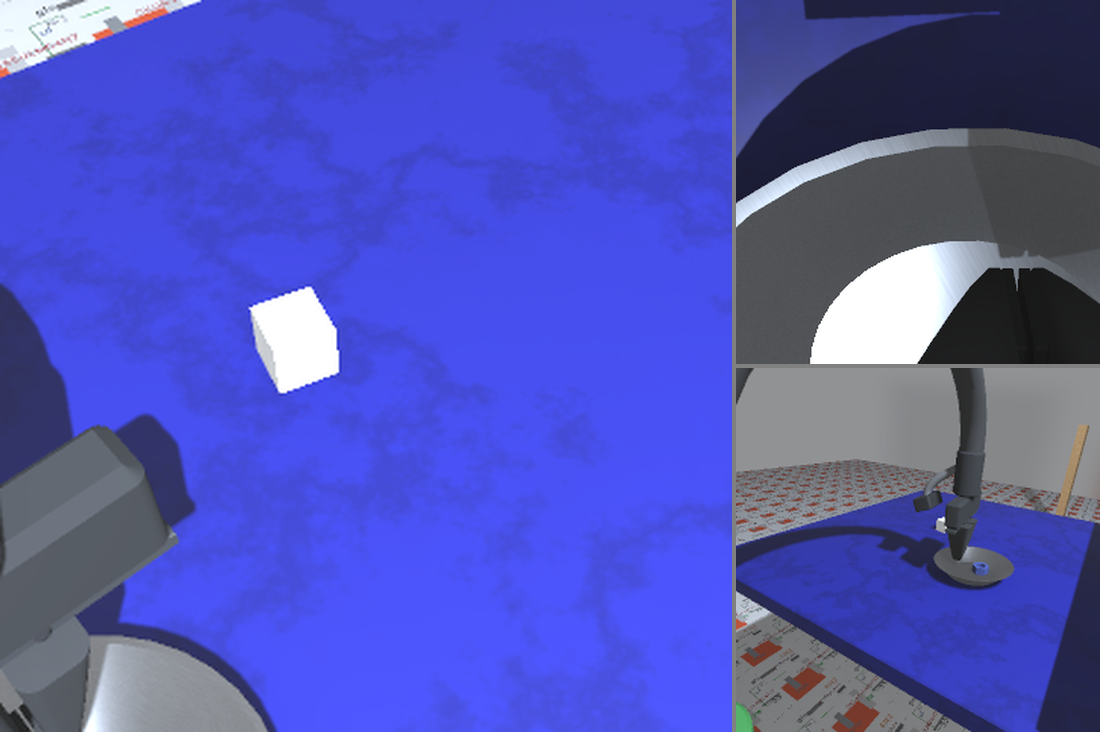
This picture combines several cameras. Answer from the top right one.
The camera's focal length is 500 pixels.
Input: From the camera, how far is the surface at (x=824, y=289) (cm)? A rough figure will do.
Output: 12 centimeters
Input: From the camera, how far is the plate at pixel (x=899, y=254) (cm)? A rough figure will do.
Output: 12 centimeters
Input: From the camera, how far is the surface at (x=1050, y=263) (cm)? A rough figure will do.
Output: 11 centimeters
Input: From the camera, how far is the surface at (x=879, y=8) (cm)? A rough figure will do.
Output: 10 centimeters
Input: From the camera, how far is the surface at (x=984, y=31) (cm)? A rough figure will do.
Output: 10 centimeters
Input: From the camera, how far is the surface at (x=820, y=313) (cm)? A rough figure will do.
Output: 12 centimeters
